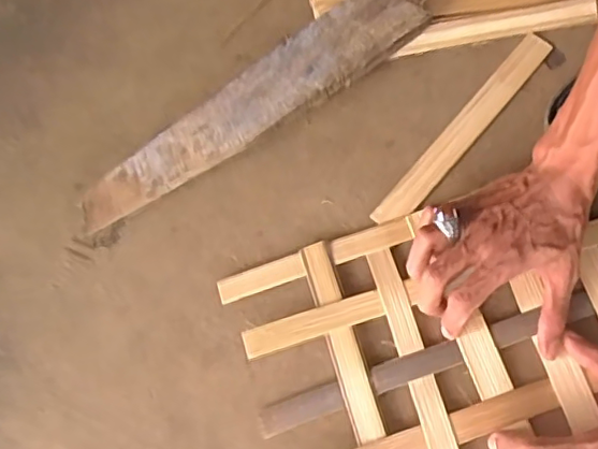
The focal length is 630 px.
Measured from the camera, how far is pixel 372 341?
480 mm

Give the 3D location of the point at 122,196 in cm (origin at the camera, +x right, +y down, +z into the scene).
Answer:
(-13.7, -2.4, 54.0)

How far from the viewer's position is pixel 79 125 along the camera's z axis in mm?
585

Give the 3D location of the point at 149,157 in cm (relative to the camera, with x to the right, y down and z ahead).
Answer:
(-11.7, -5.5, 54.0)

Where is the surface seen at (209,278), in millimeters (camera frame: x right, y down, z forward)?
(-66, 41, 519)

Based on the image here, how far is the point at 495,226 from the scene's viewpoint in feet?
1.461

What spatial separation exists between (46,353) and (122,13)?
0.310m

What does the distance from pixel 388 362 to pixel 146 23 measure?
0.381 meters

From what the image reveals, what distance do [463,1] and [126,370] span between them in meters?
0.414

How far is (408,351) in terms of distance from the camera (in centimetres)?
47.0

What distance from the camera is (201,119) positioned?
53.6cm

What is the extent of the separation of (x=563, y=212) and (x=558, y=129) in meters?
0.061

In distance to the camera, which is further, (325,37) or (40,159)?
(40,159)

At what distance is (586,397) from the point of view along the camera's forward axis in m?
0.441

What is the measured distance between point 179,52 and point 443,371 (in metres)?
0.358

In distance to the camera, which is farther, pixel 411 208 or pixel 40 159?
pixel 40 159

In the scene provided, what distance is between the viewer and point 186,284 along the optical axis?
0.522m

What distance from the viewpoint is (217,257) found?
52.2 cm

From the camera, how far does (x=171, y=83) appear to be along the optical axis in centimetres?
57.7

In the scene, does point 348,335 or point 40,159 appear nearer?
point 348,335

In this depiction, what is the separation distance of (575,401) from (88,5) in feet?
1.826
